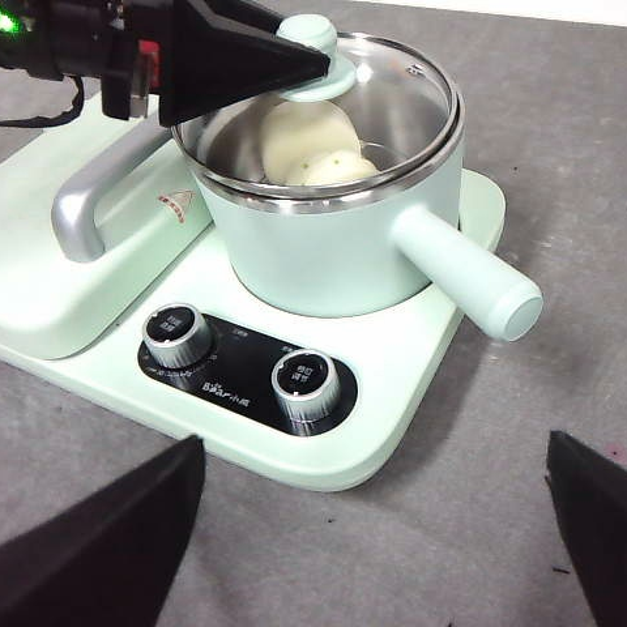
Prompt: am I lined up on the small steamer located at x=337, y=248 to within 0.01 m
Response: No.

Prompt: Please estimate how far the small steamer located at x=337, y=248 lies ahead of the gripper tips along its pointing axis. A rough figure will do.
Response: Roughly 0.19 m.

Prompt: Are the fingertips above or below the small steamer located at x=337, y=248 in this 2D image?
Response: Below.

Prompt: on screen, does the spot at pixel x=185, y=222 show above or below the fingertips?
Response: Above.

